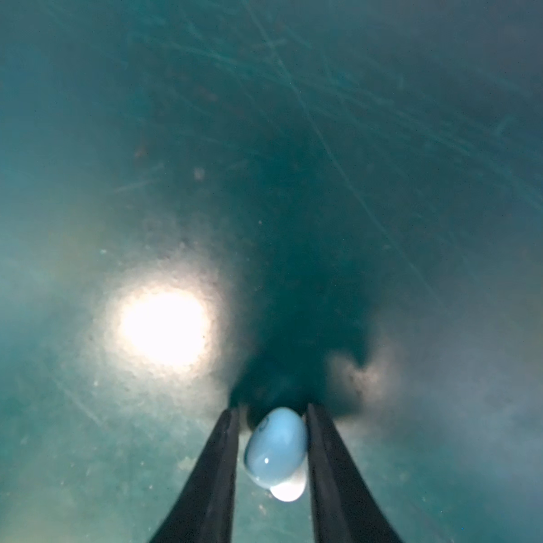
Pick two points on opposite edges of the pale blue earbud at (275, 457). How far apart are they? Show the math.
True span: about 2.5 cm
Opposite edges: (275, 408), (275, 497)
Span in the image = 497 - 408 = 89 px
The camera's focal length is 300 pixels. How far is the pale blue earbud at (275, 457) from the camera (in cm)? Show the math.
Depth = focal length * true span / span in the image = 300 * 2.5 / 89 = 8.4 cm
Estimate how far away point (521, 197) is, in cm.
7.6
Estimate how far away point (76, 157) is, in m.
0.081
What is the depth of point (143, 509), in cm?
11.2
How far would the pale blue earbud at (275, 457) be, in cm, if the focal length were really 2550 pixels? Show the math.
Depth = focal length * true span / span in the image = 2550 * 2.5 / 89 = 71.6 cm
